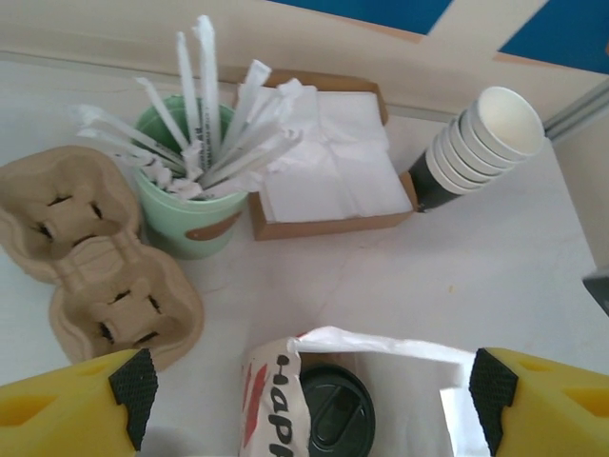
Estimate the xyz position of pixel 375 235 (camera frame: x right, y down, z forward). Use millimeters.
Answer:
(97, 11, 519)

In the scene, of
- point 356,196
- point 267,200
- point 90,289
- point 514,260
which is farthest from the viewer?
point 514,260

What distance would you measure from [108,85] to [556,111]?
0.780 metres

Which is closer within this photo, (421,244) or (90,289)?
(90,289)

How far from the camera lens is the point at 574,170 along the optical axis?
0.720 meters

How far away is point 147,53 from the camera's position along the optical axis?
0.489m

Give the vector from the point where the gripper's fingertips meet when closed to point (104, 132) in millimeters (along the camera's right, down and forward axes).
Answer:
(-135, -98, 153)

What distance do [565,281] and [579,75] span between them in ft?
1.137

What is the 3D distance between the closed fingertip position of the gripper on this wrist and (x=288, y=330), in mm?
352

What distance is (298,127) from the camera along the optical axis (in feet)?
1.584

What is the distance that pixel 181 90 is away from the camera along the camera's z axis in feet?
1.668

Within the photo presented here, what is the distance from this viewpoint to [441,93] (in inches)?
24.82

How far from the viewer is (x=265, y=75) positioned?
0.987 feet

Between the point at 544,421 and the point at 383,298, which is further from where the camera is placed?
the point at 383,298

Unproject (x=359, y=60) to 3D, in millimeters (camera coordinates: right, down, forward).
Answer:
(79, -243, 541)

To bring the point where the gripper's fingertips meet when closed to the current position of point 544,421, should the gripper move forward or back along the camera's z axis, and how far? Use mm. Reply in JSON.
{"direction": "back", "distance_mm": 28}

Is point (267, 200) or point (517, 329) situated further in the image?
point (517, 329)

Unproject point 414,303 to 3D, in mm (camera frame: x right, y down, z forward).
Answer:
(146, 101, 500)

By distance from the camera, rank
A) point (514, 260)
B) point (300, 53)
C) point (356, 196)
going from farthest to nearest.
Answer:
point (514, 260), point (300, 53), point (356, 196)

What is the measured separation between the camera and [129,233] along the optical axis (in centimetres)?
32.8

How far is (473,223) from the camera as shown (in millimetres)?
585

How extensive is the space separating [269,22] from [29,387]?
19.15 inches

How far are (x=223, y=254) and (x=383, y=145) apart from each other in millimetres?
265

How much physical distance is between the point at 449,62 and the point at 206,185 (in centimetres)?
44.1

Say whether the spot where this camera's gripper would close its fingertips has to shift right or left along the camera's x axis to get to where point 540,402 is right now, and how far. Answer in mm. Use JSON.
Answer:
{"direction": "right", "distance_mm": 41}

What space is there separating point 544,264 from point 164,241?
0.579 metres

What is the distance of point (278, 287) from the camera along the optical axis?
0.449 meters
